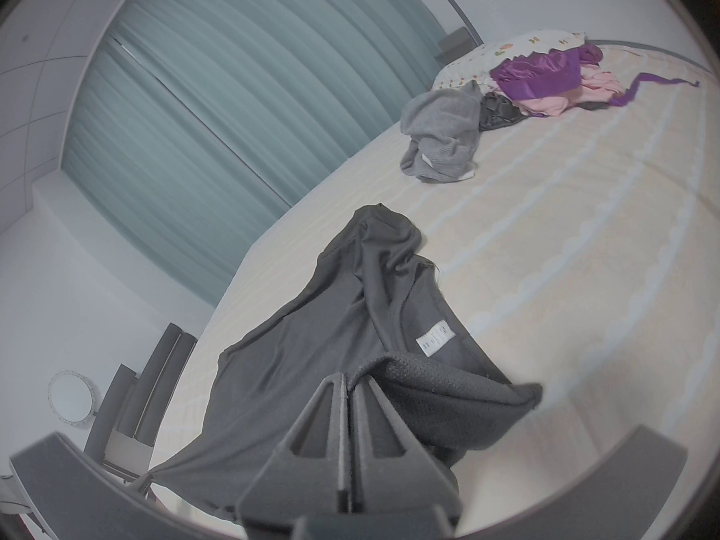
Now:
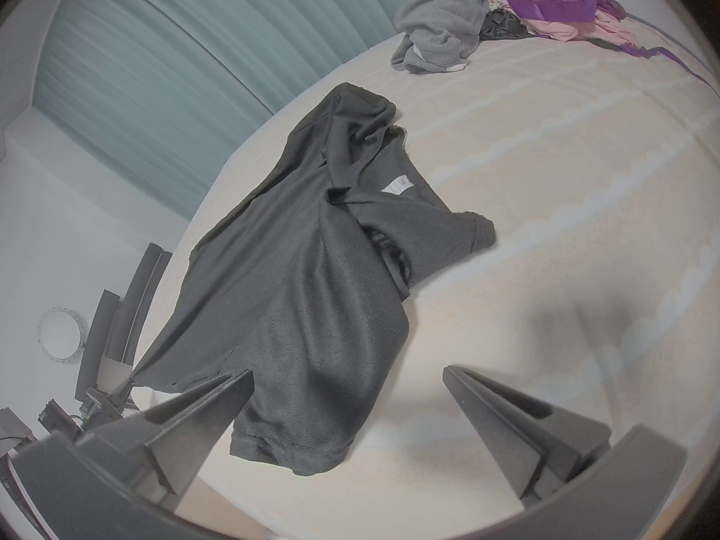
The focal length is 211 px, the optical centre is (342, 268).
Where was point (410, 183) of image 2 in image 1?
[451, 332]
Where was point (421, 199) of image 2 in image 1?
[463, 352]
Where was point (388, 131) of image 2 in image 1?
[419, 265]
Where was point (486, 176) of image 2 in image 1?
[520, 323]
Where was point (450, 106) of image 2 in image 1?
[472, 230]
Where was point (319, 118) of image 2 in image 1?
[347, 243]
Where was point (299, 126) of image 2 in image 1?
[328, 249]
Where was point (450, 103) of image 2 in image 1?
[472, 226]
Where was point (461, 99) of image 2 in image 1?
[481, 221]
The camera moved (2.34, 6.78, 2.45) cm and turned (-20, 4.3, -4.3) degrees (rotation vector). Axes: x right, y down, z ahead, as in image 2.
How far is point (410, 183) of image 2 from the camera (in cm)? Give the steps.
In image 1: (451, 332)
Lens distortion: too large to triangulate
Depth ≈ 15.7 cm
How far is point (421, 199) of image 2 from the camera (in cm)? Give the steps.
In image 1: (463, 352)
Lens distortion: too large to triangulate
Depth ≈ 14.4 cm
